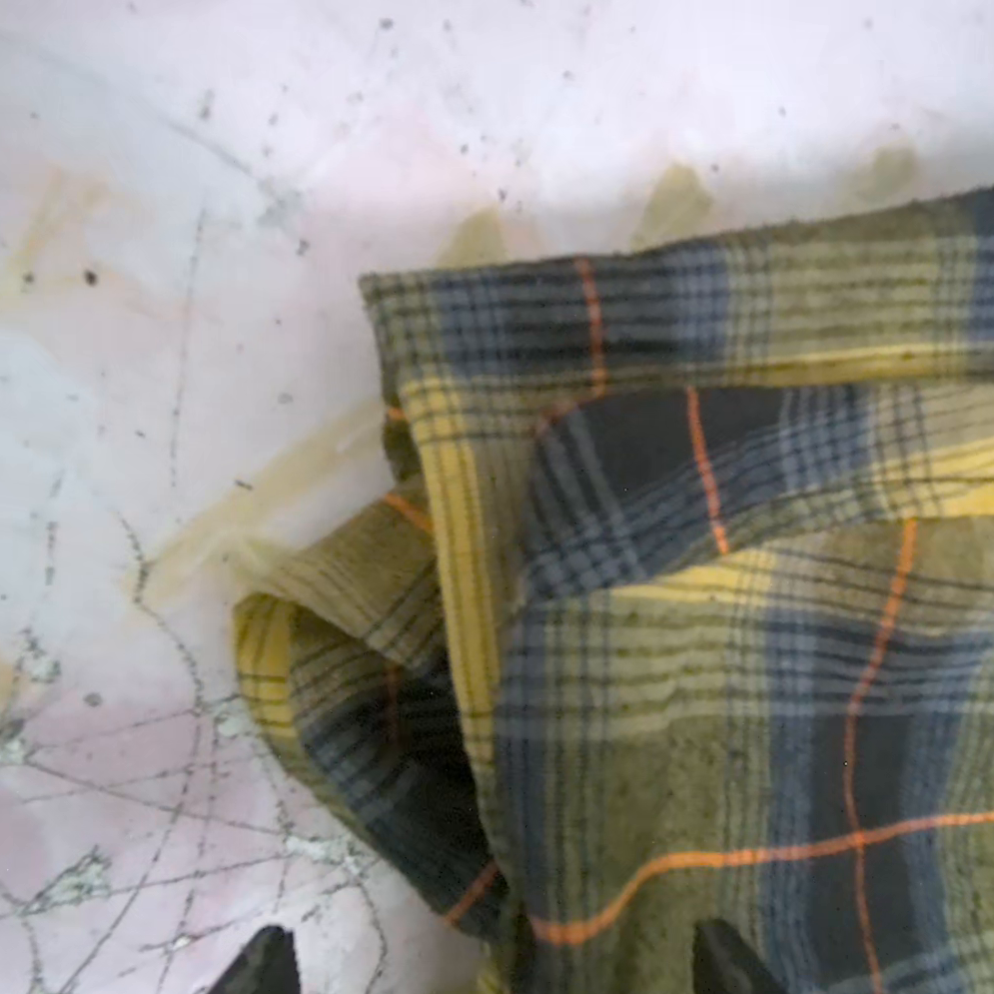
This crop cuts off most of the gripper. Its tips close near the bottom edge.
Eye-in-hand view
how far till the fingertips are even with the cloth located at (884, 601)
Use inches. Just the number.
1.8
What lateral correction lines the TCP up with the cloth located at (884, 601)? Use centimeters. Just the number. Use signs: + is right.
7.1
